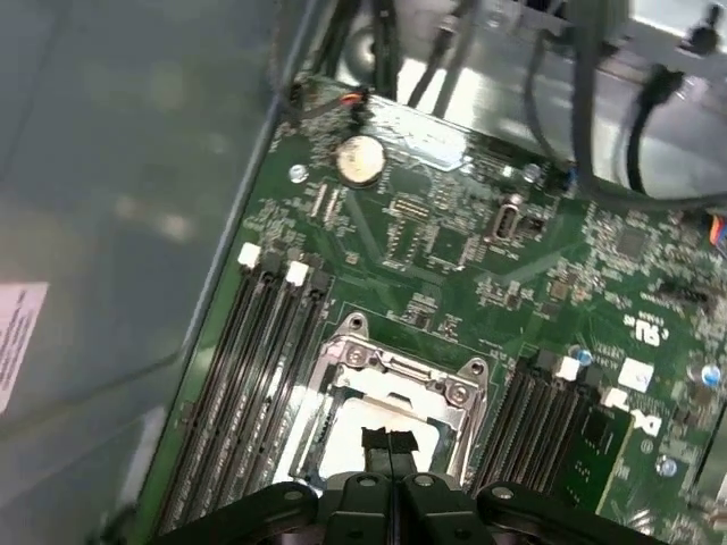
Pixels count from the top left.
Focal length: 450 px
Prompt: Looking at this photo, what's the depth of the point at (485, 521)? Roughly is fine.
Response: around 0.11 m

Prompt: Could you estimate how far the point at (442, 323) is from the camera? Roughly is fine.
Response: around 0.20 m

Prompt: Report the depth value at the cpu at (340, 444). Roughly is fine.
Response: around 0.19 m

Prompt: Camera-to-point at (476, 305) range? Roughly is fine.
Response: around 0.20 m

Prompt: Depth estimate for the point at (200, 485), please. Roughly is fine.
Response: around 0.20 m

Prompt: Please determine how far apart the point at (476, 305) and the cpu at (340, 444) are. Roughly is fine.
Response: around 0.08 m

